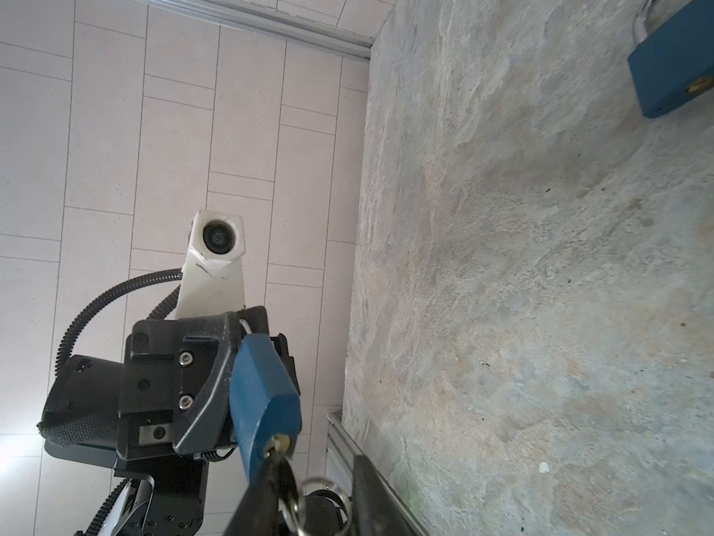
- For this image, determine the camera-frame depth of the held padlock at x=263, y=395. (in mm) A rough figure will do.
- about 93 mm
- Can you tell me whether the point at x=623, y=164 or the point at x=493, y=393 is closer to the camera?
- the point at x=623, y=164
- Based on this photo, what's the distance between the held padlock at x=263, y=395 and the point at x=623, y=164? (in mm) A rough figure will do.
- about 259 mm
